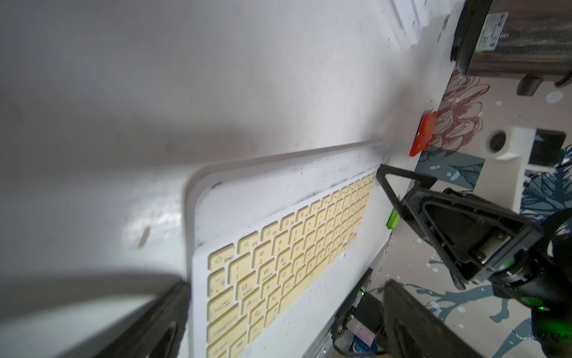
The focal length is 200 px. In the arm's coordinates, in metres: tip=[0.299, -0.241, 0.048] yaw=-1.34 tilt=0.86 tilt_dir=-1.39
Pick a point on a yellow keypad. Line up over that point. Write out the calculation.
Yellow keypad: pixel (261, 275)
Going straight down, the gripper lands at: (246, 254)
Gap right in the picture ≈ 0.010 m
Gap up in the picture ≈ -0.025 m
Picture right, in the arm's axes = (cos(yaw), sin(yaw)) = (cos(-1.34), sin(-1.34)) = (0.229, -0.973)
Picture up, in the arm's axes = (-sin(yaw), cos(yaw)) = (0.973, 0.229)
Move = gap right × picture right + gap up × picture up = 0.010 × (0.229, -0.973) + (-0.025) × (0.973, 0.229) = (-0.022, -0.015) m
New position = tip + move = (0.299, -0.241) + (-0.022, -0.015) = (0.277, -0.256) m
Length of the move = √((-0.022)² + (-0.015)²) = 0.027 m
Lined up already (within 0.02 m)? 0.027 ≥ 0.02, so no
